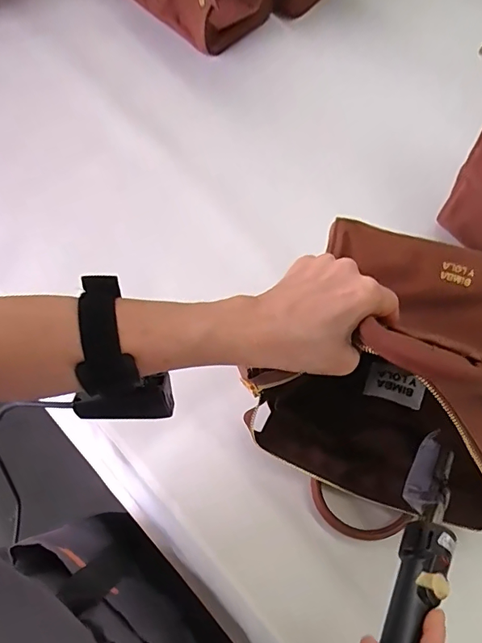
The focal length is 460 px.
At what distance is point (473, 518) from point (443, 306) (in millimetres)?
193

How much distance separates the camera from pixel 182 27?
2.671 feet

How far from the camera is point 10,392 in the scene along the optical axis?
0.287 m

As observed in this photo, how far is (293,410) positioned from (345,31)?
0.599m

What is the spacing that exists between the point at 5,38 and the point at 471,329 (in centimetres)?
77.2

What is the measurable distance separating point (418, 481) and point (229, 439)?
0.188 metres

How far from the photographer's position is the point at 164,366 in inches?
11.87

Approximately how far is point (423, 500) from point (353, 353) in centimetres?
14.7

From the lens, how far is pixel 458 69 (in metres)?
0.801

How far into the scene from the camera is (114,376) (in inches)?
11.75

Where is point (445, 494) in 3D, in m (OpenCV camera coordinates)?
(0.169, 0.150, 0.347)

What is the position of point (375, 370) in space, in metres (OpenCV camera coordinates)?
(0.142, 0.068, 0.489)

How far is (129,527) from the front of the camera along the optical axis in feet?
1.975

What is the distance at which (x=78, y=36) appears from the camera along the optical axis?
819mm

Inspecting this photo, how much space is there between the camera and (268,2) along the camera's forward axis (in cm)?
80.5

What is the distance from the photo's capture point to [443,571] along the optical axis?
288mm

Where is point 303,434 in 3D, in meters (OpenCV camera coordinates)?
(0.062, 0.121, 0.432)

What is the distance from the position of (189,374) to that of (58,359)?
0.208 m
